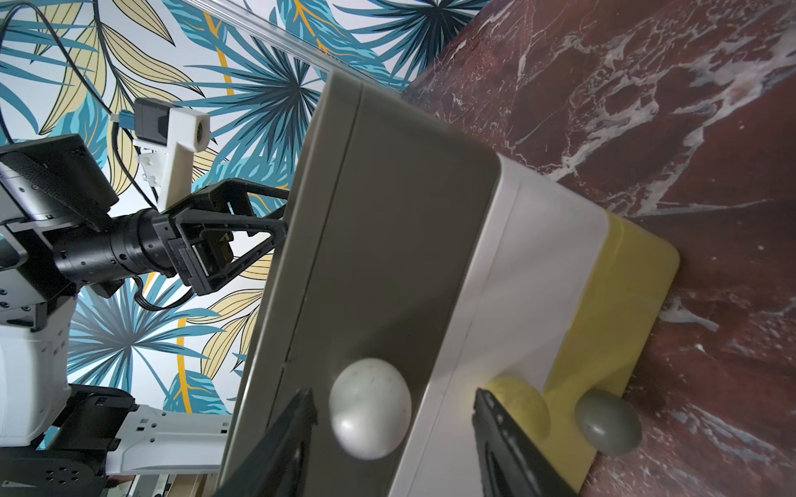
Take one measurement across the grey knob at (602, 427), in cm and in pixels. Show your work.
Actual size: about 2.8 cm
Edges: (588, 441), (628, 403)
Size in pixels = sqrt((628 - 588)^2 + (441 - 403)^2) = 55 px
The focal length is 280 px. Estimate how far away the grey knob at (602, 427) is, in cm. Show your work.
Distance = focal length * actual size / size in pixels = 280 * 2.8 / 55 = 14.3 cm
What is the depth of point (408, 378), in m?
0.12
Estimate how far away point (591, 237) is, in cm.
13.5
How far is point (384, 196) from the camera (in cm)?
9.9
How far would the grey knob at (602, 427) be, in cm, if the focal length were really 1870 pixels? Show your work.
Distance = focal length * actual size / size in pixels = 1870 * 2.8 / 55 = 95.2 cm
